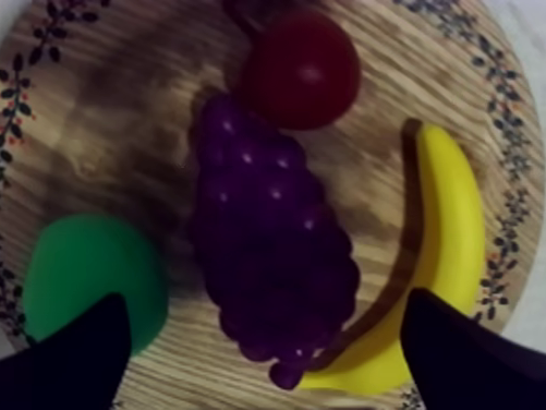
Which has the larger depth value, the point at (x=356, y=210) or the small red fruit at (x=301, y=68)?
The point at (x=356, y=210)
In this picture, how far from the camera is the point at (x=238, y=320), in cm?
16.6 centimeters
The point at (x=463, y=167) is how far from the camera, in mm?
183 millimeters
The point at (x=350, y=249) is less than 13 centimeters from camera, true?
Nope
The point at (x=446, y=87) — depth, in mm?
195 millimeters
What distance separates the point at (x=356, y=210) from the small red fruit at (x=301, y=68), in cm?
9.1 centimeters
